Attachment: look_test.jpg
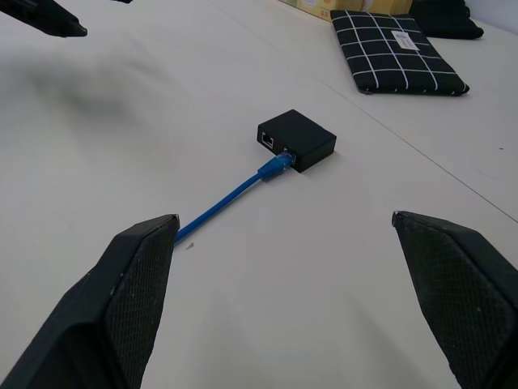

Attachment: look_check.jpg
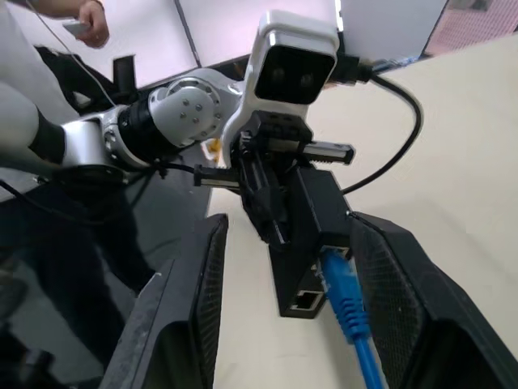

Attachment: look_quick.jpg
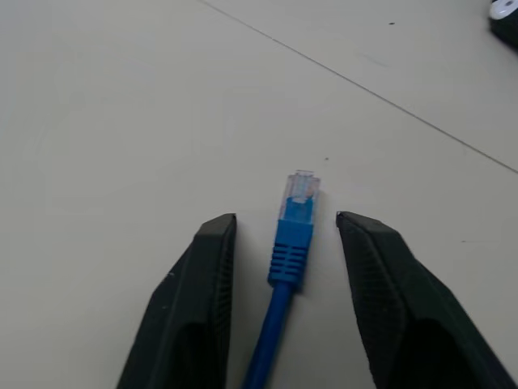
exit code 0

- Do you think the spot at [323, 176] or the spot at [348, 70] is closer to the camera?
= spot at [323, 176]
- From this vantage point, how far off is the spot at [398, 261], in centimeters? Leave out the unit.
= 6.6
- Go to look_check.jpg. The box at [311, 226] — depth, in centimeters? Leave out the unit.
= 12.0
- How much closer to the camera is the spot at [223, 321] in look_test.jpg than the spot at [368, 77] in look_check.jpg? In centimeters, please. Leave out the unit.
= 3.5
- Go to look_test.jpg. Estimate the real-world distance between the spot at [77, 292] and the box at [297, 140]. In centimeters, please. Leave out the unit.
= 22.2
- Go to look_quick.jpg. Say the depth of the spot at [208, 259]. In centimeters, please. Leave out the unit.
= 6.9
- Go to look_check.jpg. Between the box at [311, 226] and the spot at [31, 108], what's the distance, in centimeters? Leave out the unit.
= 24.8
